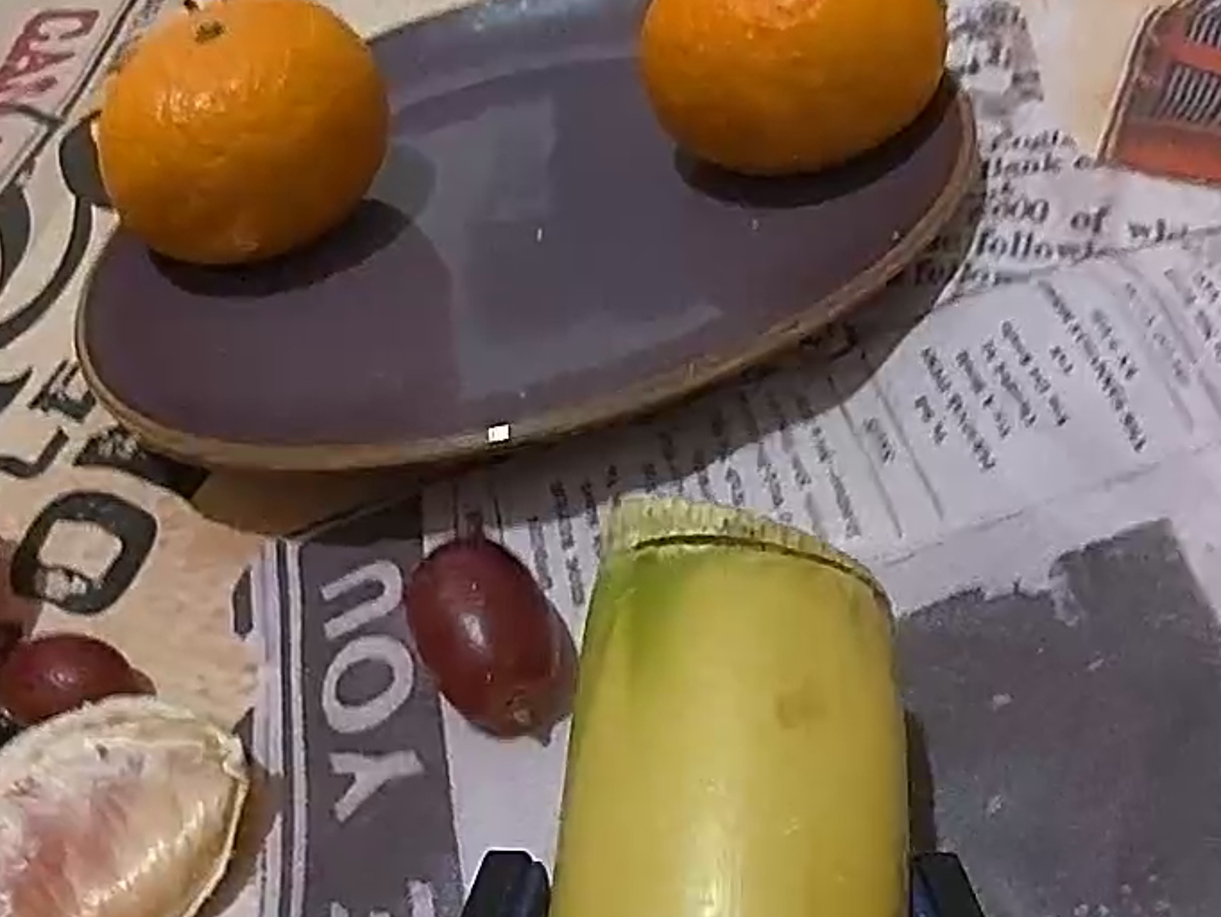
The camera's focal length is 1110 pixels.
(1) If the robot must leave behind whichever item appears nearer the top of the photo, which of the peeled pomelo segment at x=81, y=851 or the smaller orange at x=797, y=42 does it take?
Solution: the peeled pomelo segment
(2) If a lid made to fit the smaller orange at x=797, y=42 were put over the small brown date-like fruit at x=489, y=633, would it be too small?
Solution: no
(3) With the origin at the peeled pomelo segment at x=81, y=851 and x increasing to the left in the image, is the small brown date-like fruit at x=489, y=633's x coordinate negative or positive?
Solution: negative
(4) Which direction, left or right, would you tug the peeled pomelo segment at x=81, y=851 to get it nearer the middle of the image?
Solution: right
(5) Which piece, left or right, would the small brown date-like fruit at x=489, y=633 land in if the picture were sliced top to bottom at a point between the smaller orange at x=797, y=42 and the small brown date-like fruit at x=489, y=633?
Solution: left
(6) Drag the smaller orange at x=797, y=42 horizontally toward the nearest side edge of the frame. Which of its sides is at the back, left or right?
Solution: left
